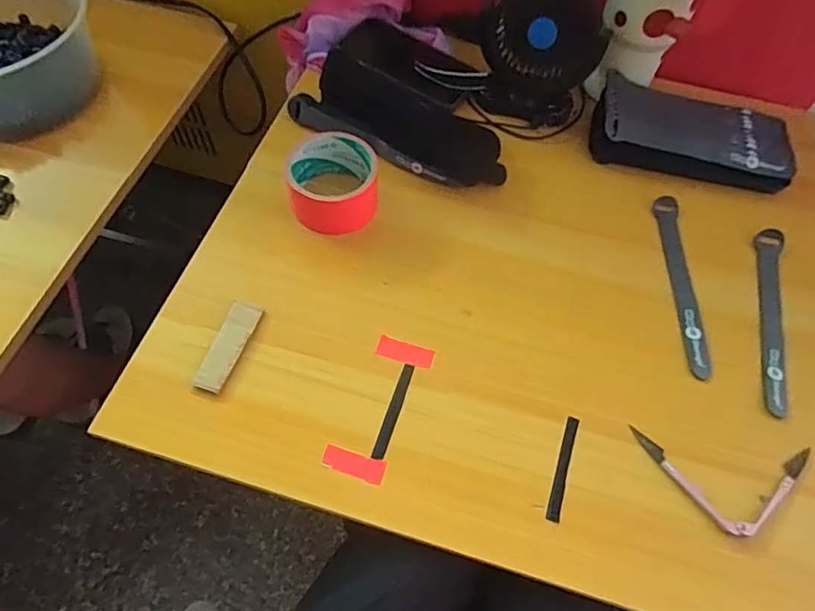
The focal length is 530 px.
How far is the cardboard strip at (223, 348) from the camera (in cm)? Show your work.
Endpoints: (250, 304), (203, 391)
Actual size ≈ 8.2 cm
Size in the image = √((250 - 203)² + (391 - 304)²) = 99 px
Distance from the camera = focal length × actual size / size in the image = 530 × 8.2 / 99 = 43.9 cm
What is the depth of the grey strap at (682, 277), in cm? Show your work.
Endpoints: (662, 195), (701, 381)
Actual size ≈ 17.7 cm
Size in the image = √((701 - 662)² + (381 - 195)²) = 190 px
Distance from the camera = focal length × actual size / size in the image = 530 × 17.7 / 190 = 49.4 cm
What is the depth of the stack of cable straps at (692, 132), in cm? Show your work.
Endpoints: (592, 114), (795, 171)
Actual size ≈ 22.0 cm
Size in the image = √((795 - 592)² + (171 - 114)²) = 211 px
Distance from the camera = focal length × actual size / size in the image = 530 × 22.0 / 211 = 55.3 cm
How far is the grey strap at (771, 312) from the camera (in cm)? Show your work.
Endpoints: (769, 228), (772, 417)
Actual size ≈ 17.0 cm
Size in the image = √((772 - 769)² + (417 - 228)²) = 189 px
Distance from the camera = focal length × actual size / size in the image = 530 × 17.0 / 189 = 47.7 cm
